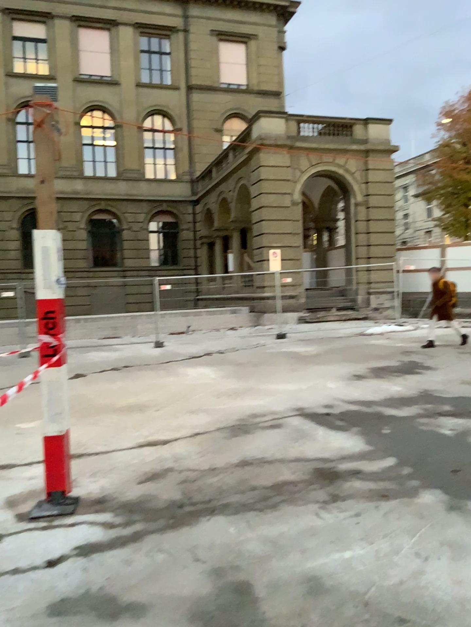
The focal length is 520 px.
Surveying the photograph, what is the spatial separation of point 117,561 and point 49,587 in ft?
1.24

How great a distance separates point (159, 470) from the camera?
437cm

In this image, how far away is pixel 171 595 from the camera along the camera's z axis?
255 cm

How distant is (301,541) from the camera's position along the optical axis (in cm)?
299

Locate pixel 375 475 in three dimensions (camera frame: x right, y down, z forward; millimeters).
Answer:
(1063, 1273, 3934)

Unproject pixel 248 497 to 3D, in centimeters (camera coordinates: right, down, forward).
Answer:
(9, 135, 369)

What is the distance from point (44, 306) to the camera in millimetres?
3816

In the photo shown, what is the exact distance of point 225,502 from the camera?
3.63m

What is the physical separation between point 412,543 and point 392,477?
1.00 m

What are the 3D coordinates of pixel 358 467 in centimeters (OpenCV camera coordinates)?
(97, 127, 411)

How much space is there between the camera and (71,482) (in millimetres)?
4191

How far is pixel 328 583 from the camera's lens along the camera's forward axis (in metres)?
2.56

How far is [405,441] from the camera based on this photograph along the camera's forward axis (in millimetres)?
4641

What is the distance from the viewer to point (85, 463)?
464 centimetres
